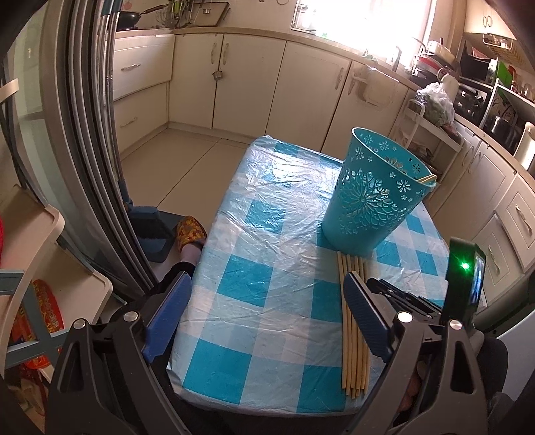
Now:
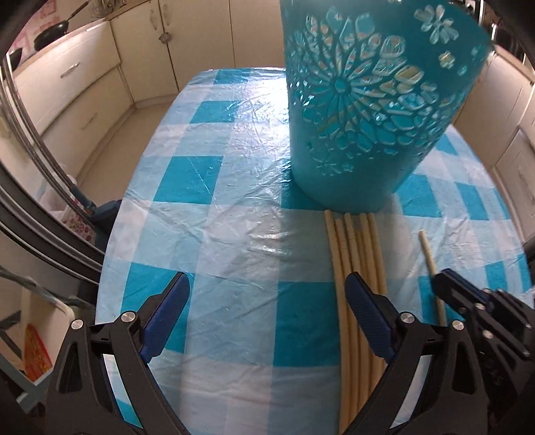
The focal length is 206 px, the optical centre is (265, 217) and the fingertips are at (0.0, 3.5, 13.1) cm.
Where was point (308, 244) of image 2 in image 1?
[328, 265]
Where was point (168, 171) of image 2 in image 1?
[251, 208]
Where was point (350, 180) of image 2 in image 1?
[354, 238]
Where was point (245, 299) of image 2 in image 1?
[299, 284]
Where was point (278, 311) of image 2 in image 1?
[313, 292]
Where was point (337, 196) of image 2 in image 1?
[345, 245]
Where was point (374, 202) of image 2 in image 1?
[363, 252]
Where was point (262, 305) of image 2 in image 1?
[306, 288]
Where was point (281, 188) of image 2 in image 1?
[316, 235]
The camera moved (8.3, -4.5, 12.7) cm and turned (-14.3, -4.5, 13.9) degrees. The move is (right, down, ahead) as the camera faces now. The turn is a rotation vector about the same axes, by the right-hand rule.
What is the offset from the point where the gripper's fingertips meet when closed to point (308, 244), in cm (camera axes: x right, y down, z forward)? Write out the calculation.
Match in image 1: (328, 265)
Lens distortion: small
Corrected for the turn = (328, 265) rotated by (14.3, 4.5, -13.9) degrees = (348, 195)
Disparity in y = 195 − 244 = -49 px
Pixels from centre = 195 − 217 = -22 px
Depth = (focal length × move down − pixels from centre × move ahead) ÷ disparity = (206 × (-4.5) − (-22) × 12.7) ÷ (-49) = (-927 − (-279.4)) ÷ (-49) = -647.6 ÷ (-49) = 13.2 cm
Right of the camera = (x − centre x) × depth ÷ focal length = (308 − 265) × 13.2 ÷ 206 = 2.8 cm
Down from the camera = (y − centre y) × depth ÷ focal length = (244 − 217) × 13.2 ÷ 206 = 1.7 cm
Offset = (right, down, depth) − fingertips = (2.8, 1.7, 13.2) − (0.0, 3.5, 13.1) = (2.8, -1.8, 0.1) cm
Would the fingertips close on that exact spot? maybe
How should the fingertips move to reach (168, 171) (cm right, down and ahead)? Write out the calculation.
Match in image 1: (251, 208)
Lens distortion: too large to triangulate
Depth by eye ≈ 17.4 cm
Right of the camera ≈ -9.2 cm
Down from the camera ≈ -4.3 cm
Offset = (right, down, depth) − fingertips = (-9.2, -4.3, 17.4) − (0.0, 3.5, 13.1) = (-9.2, -7.8, 4.3) cm
Would the fingertips close on that exact spot? no
